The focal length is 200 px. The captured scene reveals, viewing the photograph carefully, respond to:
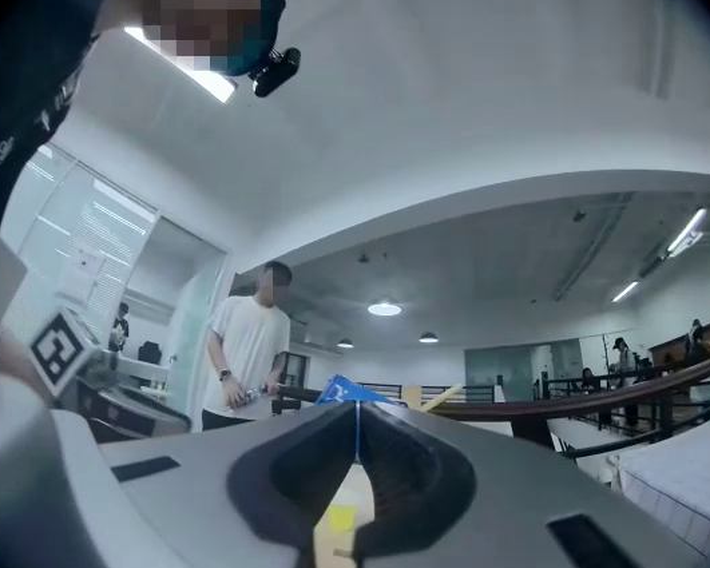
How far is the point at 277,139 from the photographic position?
2031mm

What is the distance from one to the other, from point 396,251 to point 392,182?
6.559 ft

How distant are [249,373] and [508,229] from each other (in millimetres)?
3765

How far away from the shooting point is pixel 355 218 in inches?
60.18

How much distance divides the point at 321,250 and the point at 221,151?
1.998 m

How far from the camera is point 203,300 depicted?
2.035 meters

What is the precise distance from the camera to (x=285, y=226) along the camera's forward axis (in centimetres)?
217.8

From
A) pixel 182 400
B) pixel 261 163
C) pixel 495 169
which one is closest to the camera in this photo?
pixel 495 169

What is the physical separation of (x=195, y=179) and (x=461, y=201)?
9.520 ft

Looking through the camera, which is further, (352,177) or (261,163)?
(261,163)

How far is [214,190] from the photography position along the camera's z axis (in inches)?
88.31

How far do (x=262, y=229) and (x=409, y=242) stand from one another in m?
2.226

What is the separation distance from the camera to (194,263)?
82.54 inches

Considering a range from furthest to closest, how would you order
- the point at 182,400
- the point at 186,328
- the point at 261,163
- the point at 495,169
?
the point at 261,163 → the point at 186,328 → the point at 182,400 → the point at 495,169

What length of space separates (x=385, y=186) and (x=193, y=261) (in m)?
2.306

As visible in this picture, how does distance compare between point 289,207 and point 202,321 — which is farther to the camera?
point 289,207

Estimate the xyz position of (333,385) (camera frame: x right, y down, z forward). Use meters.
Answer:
(-0.020, 0.094, 0.174)

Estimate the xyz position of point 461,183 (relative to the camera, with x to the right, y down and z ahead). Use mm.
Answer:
(670, -648, 1133)

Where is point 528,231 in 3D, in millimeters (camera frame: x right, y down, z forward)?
(2815, -908, 2648)

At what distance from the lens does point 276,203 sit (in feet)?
8.806

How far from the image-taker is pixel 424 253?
3407mm

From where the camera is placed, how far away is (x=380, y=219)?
1.407 meters

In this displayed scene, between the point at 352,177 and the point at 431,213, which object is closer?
the point at 431,213
